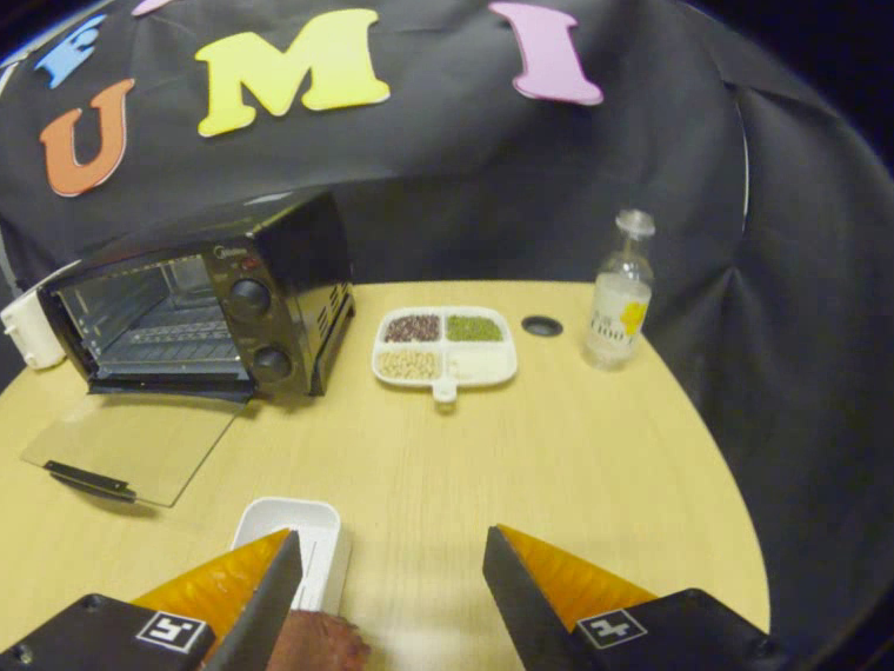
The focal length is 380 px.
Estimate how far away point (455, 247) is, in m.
0.632
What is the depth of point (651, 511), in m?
0.238
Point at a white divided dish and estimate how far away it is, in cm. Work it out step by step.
Pixel: (471, 361)
Edge pixels: (372, 354), (515, 354)
Apparent span = 515 − 372 = 143 px
True span ≈ 16.0 cm
Depth = focal length × true span / apparent span = 380 × 16.0 / 143 = 42.5 cm
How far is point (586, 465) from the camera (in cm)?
28.9
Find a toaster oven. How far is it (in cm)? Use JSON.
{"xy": [204, 309], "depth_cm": 50.8}
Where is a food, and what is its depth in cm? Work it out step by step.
Pixel: (402, 365)
Edge pixels: (378, 364), (439, 364)
Apparent span = 439 − 378 = 61 px
True span ≈ 6.6 cm
Depth = focal length × true span / apparent span = 380 × 6.6 / 61 = 41.1 cm
